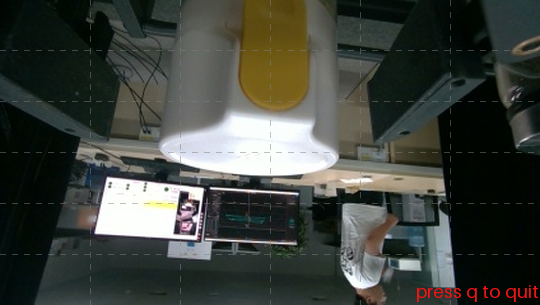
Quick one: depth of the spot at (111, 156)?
The camera sees the spot at (111, 156) at a depth of 1.51 metres.
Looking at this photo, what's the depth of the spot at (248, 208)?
The distance between the lens and the spot at (248, 208) is 1.78 metres.
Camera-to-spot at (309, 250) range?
The spot at (309, 250) sits 6.41 metres from the camera.
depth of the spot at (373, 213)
The camera sees the spot at (373, 213) at a depth of 2.11 metres.
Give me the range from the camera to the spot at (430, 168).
The distance from the camera to the spot at (430, 168) is 1.52 metres.
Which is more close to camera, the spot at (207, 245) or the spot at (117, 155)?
For the spot at (207, 245) versus the spot at (117, 155), closer to the camera is the spot at (117, 155).
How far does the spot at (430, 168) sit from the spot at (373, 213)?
The spot at (373, 213) and the spot at (430, 168) sit about 0.71 metres from each other.
